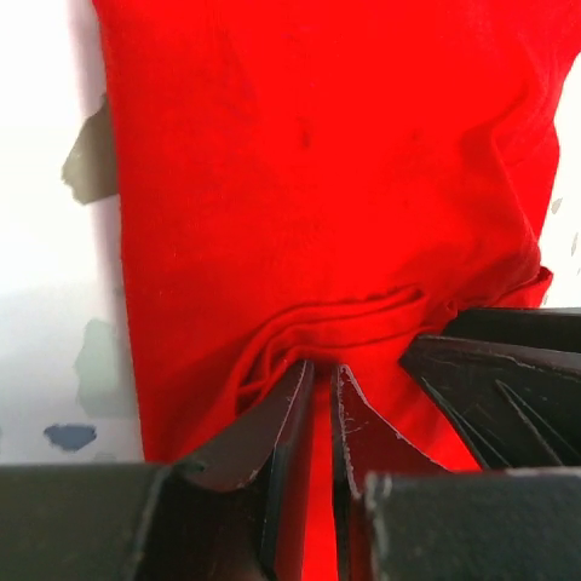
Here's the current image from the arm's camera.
Q: Is the gripper's aim off the red cloth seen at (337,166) by no more than 1.5 inches? Return a boolean.
A: False
